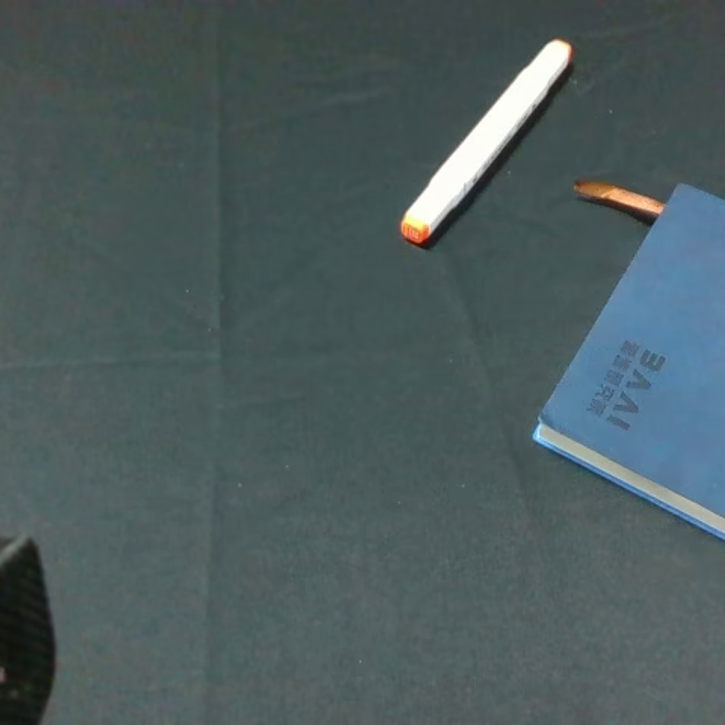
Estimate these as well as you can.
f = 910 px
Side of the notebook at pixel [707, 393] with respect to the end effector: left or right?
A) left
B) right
B

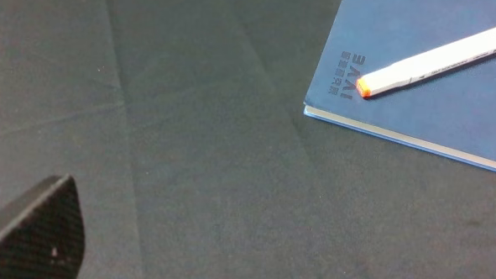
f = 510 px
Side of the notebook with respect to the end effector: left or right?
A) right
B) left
A

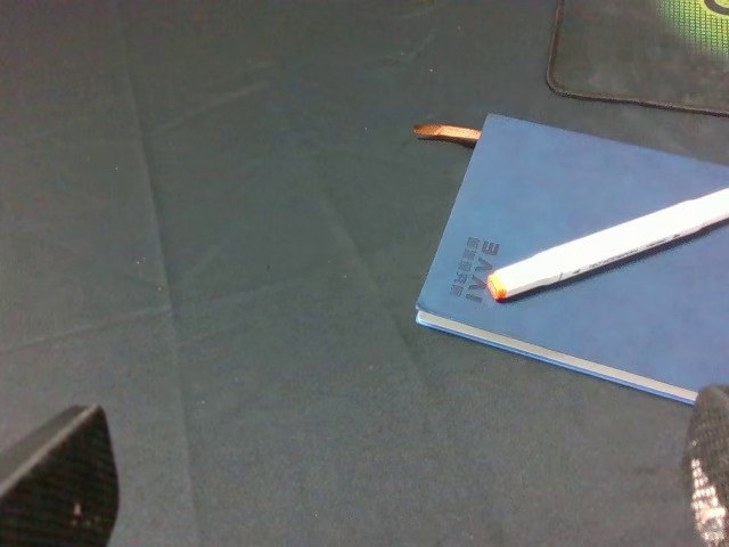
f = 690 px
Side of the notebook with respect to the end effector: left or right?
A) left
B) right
B

